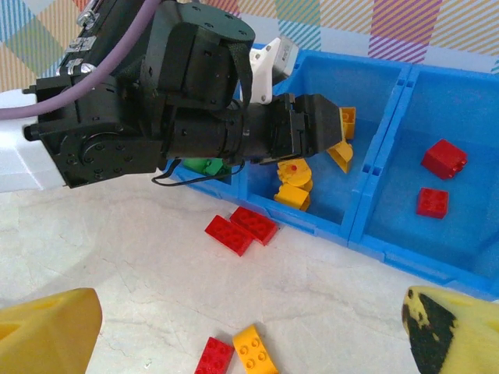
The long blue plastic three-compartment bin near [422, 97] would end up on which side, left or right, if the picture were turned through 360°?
right
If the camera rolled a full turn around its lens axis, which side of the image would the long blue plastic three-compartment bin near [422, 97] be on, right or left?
right
